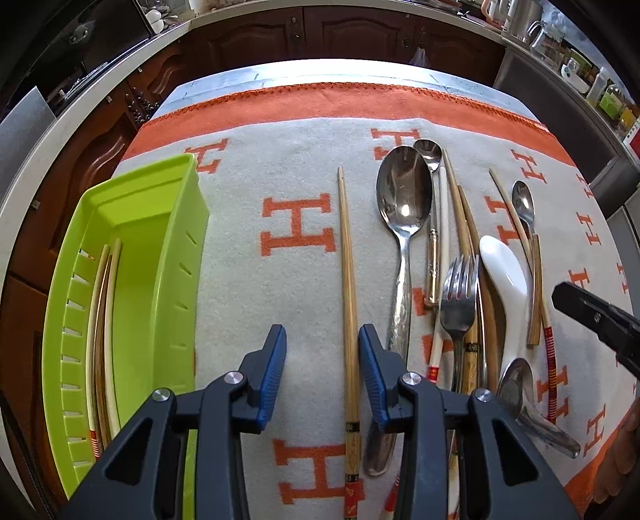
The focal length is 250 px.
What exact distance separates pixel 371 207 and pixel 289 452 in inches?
6.17

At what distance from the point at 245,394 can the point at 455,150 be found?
0.244 metres

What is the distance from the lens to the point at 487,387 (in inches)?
4.25

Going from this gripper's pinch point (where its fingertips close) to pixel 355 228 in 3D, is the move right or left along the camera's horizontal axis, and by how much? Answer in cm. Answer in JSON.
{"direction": "right", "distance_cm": 2.3}

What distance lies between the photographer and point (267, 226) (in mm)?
154

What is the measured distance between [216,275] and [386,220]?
11.1 centimetres

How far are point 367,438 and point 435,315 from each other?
79 millimetres

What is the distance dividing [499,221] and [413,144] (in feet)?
0.311

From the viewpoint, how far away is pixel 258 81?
25.1 centimetres

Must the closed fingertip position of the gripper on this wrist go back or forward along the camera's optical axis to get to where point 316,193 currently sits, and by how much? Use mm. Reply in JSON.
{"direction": "forward", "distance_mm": 33}

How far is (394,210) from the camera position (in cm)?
14.4

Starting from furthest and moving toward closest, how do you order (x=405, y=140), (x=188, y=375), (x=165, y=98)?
(x=165, y=98)
(x=405, y=140)
(x=188, y=375)

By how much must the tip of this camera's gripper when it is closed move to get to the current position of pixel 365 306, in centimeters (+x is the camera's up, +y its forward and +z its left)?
(1.5, 0.3, -2.6)

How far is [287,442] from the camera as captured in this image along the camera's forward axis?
106 millimetres

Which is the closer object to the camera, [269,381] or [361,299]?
[269,381]

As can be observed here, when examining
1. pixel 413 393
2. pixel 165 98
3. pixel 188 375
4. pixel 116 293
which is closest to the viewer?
pixel 413 393

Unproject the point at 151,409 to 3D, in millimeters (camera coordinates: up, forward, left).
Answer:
(-45, 57, 54)

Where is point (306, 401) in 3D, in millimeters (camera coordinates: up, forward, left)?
(-67, 115, 6)

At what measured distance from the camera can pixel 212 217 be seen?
159 mm

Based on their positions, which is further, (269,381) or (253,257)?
(253,257)

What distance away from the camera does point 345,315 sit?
0.131 m

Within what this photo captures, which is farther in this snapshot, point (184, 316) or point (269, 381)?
point (184, 316)

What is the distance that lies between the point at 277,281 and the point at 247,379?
6.9 cm

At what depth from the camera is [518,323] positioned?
0.111m

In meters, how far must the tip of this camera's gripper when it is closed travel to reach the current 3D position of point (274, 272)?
0.044

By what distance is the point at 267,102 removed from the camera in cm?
21.6

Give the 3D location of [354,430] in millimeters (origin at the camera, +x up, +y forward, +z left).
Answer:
(-81, 106, -18)
